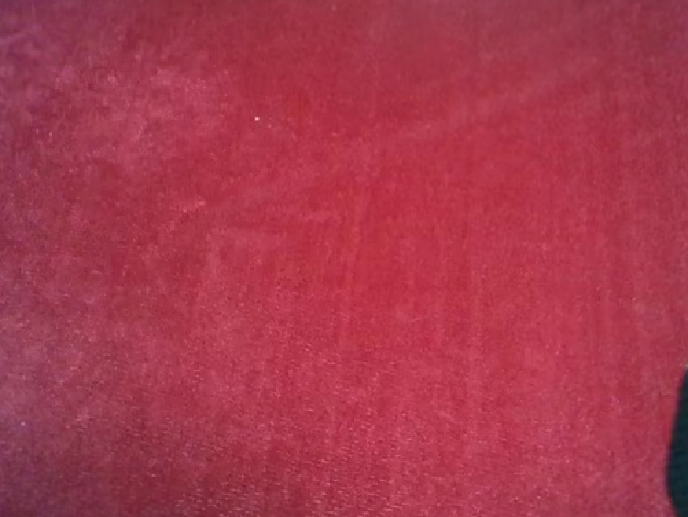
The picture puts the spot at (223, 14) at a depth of 52.8 centimeters.
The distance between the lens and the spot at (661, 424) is 36.8 centimeters.
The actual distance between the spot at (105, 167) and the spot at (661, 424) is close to 31.2 centimeters.
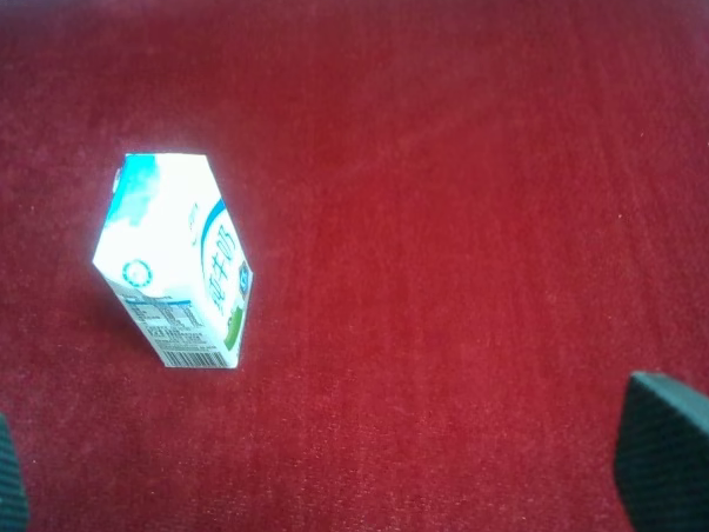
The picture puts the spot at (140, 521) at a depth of 35.5 centimeters.
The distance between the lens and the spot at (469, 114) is 49.0 centimeters.
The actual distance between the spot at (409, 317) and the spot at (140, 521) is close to 17.5 centimeters.
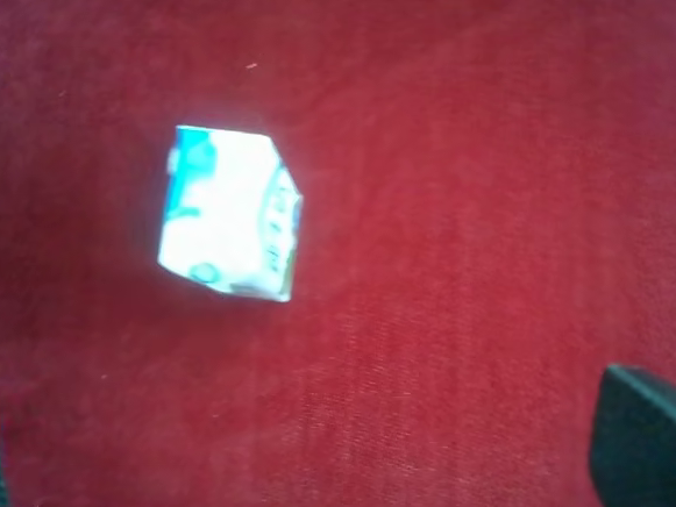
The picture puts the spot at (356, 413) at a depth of 39.1 centimeters.
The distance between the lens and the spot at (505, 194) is 40.7 centimeters.
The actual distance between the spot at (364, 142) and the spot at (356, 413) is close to 15.5 centimeters.
